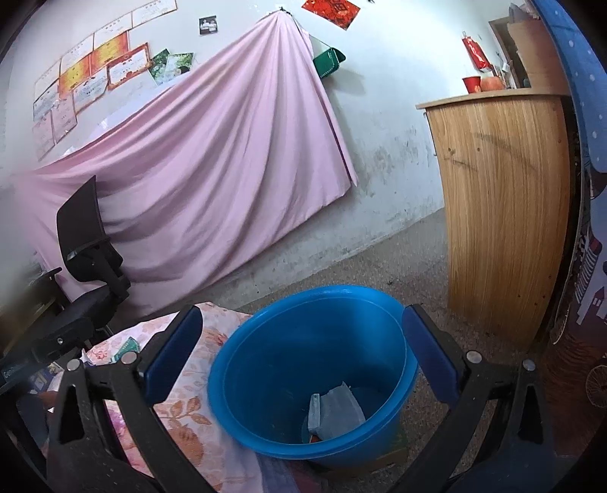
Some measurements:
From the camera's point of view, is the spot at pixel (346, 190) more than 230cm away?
No.

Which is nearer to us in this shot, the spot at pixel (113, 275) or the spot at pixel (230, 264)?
The spot at pixel (113, 275).

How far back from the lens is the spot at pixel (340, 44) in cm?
101.4cm.

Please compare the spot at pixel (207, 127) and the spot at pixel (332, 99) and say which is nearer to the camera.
The spot at pixel (207, 127).

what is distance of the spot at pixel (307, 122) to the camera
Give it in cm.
104.3cm.

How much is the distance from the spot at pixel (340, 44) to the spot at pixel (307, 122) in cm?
64.2cm.

